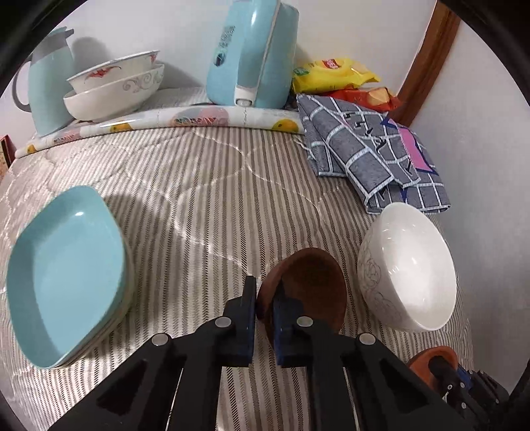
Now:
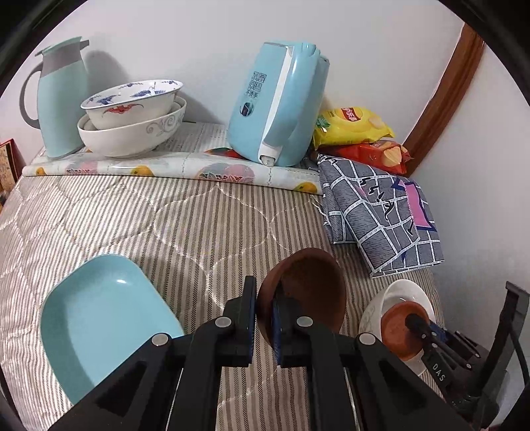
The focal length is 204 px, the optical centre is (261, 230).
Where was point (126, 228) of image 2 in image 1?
[100, 174]
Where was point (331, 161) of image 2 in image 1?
[309, 96]
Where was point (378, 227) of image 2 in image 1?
[366, 148]
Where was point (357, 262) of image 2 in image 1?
[349, 196]
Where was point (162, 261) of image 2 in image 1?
[129, 196]
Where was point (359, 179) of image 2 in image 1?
[343, 113]
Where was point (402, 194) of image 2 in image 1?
[394, 132]
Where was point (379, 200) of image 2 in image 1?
[368, 134]
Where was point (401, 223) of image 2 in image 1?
[397, 161]
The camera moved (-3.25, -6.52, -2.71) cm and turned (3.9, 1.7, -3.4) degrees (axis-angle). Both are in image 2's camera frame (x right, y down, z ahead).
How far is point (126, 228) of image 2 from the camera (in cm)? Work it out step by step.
In image 1: (100, 174)
Lens distortion: too large to triangulate
Estimated depth ~ 21.0 cm
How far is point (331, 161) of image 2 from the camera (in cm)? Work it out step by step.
In image 1: (309, 96)
Lens distortion: too large to triangulate
Estimated depth ~ 27.7 cm
